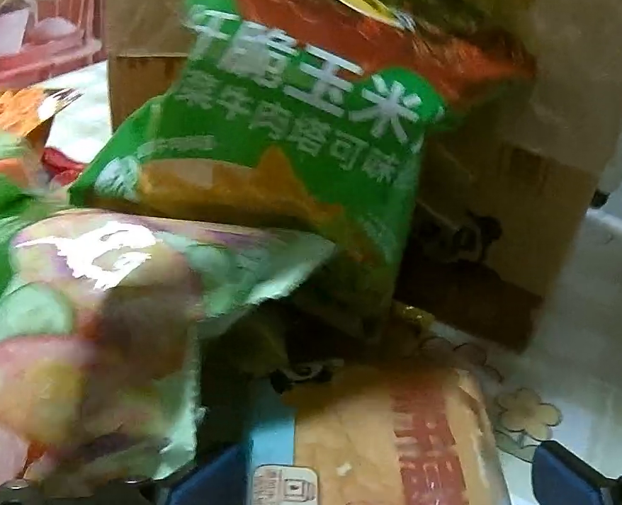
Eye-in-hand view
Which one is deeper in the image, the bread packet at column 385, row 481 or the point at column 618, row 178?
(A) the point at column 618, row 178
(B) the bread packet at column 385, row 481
A
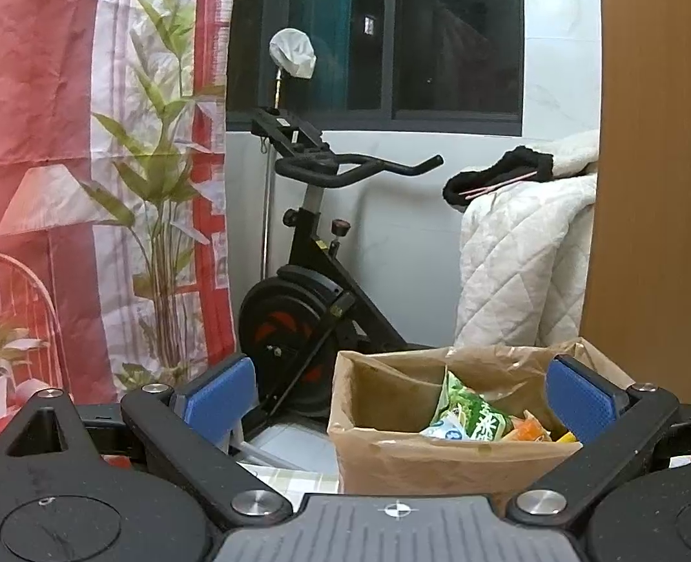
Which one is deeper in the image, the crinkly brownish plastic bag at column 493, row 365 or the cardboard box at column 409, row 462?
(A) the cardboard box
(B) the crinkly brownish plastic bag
B
